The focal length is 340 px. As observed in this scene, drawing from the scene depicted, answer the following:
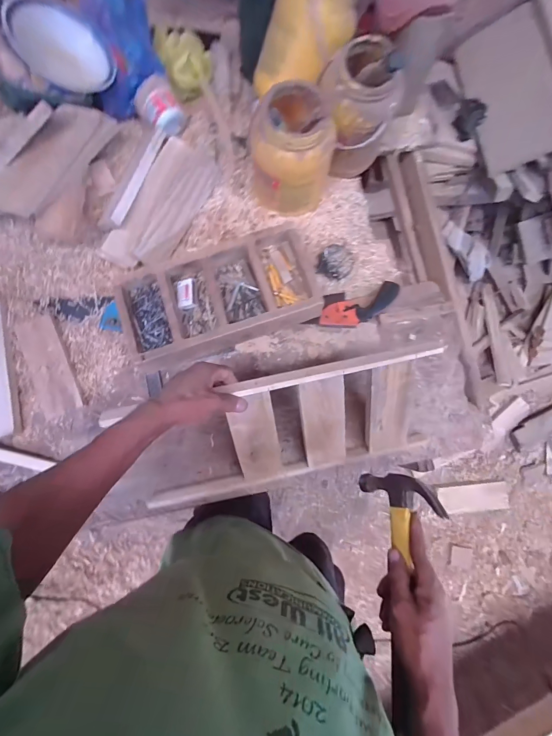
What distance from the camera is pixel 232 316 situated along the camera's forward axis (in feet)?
2.268

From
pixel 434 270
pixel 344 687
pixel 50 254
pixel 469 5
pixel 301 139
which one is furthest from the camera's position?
pixel 469 5

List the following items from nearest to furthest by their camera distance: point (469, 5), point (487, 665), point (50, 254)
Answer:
point (50, 254) → point (469, 5) → point (487, 665)

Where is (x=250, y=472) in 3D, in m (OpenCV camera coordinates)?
(-0.046, 0.190, 0.619)

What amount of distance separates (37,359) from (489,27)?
1.493m

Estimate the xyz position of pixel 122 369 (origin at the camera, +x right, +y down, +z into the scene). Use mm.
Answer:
(-320, 3, 712)

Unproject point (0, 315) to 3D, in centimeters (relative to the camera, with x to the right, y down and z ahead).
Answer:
(-56.1, -10.6, 69.6)

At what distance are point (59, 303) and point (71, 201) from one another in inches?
7.99

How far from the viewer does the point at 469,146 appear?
3.221 feet

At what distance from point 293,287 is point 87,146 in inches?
19.88

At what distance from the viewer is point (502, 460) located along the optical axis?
1.324 metres

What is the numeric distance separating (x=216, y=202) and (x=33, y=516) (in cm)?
66.8

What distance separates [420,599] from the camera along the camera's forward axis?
0.427 m

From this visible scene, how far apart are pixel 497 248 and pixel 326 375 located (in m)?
1.240

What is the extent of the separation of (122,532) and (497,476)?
144.0cm

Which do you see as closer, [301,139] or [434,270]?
[301,139]

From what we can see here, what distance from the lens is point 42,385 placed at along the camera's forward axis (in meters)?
0.682

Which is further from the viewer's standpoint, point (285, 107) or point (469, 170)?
point (469, 170)

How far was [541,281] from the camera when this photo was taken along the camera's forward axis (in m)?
1.354

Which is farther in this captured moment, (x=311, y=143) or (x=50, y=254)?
(x=50, y=254)

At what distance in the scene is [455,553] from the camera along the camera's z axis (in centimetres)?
134.5

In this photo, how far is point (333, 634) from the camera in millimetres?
345

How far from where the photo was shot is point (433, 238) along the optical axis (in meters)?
0.823
